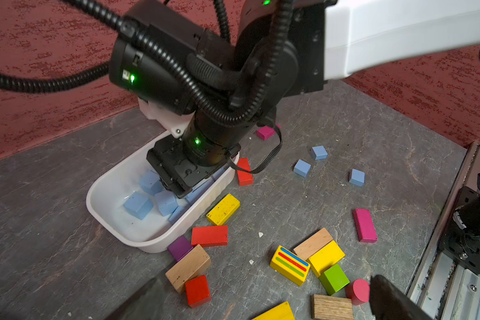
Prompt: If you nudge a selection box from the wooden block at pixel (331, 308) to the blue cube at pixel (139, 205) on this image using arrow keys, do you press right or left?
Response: Left

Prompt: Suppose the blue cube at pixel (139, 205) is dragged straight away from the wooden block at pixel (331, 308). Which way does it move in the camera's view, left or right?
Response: Left

